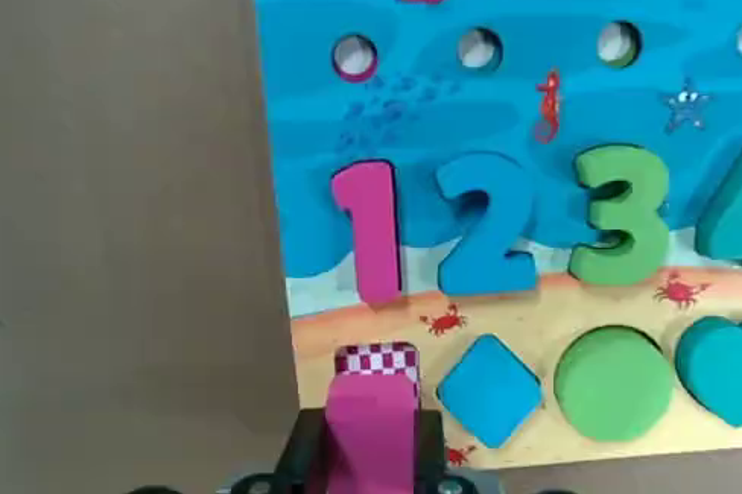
lens-to-blue square at <490, 392> distance - 17.5 centimetres
finger-to-pink block at <373, 409> gap - 1.4 centimetres
the green circle at <611, 379> vs the teal heart nearest fingers - the green circle
the blue square at <490, 392> lateral displacement from the gripper axis - 3.3 centimetres to the right
required vertical end effector shift to the blue square at <490, 392>, wrist frame - 0.6 centimetres up
